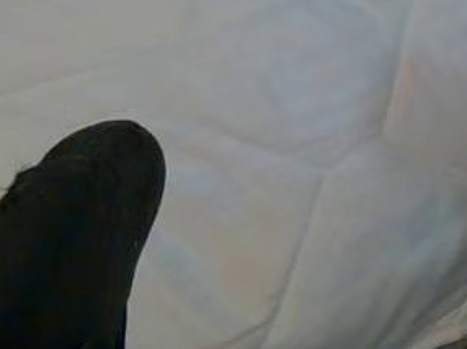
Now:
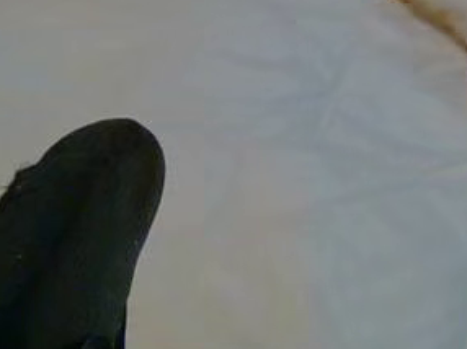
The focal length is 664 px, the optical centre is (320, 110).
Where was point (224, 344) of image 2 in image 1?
[189, 119]
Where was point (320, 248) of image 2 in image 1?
[265, 44]
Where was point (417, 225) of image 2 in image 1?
[345, 23]
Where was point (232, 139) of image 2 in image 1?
out of view
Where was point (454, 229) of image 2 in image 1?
[376, 25]
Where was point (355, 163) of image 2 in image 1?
out of view
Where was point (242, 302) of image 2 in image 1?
[202, 87]
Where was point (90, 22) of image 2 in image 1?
out of view
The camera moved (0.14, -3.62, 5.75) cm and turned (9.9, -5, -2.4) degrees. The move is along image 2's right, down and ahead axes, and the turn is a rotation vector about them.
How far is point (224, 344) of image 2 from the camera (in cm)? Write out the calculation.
In image 1: (189, 119)
Lens distortion: small
Corrected for the turn = (189, 119) rotated by (-9.9, 5, 2.4) degrees = (244, 230)
Disparity in y = 230 - 344 = -114 px
Pixels from centre = 230 - 110 = 120 px
Depth = (focal length * move down - pixels from centre * move ahead) / disparity = (664 * (-3.62) - 120 * 5.75) / (-114) = (-2403.68 - 690) / (-114) = -3093.68 / (-114) = 27.1 cm
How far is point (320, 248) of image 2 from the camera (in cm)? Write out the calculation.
In image 1: (265, 44)
Lens distortion: small
Corrected for the turn = (265, 44) rotated by (-9.9, 5, 2.4) degrees = (324, 158)
Disparity in y = 158 - 248 = -90 px
Pixels from centre = 158 - 110 = 48 px
Depth = (focal length * move down - pixels from centre * move ahead) / disparity = (664 * (-3.62) - 48 * 5.75) / (-90) = (-2403.68 - 276) / (-90) = -2679.68 / (-90) = 29.8 cm
